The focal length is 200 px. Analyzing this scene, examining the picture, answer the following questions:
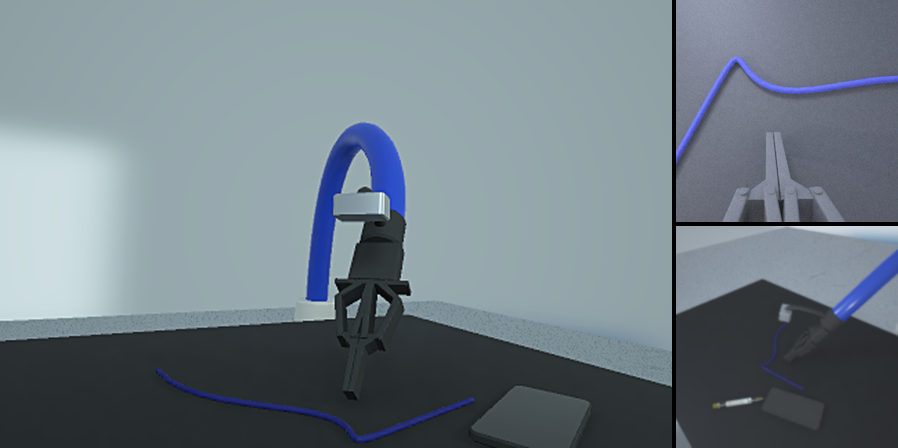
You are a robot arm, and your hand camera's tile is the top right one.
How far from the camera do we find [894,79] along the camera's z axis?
18.7 cm

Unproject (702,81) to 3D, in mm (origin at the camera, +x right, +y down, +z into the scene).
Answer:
(-79, -27, 178)

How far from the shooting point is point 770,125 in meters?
0.18

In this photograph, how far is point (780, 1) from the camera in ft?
0.65

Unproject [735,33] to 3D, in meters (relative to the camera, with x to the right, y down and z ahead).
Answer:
(-0.051, -0.075, 0.188)

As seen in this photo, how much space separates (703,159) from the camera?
0.546 ft

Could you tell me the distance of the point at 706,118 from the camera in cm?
17.3

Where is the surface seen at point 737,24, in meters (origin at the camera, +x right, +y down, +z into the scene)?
(-0.049, -0.084, 0.190)

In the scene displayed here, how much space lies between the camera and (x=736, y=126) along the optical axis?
17.4 centimetres

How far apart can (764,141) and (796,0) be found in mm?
141

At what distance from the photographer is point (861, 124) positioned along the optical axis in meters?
0.18

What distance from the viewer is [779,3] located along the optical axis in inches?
7.77

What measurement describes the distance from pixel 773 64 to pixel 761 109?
0.04 meters

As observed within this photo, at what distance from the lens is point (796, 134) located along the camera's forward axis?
0.18m
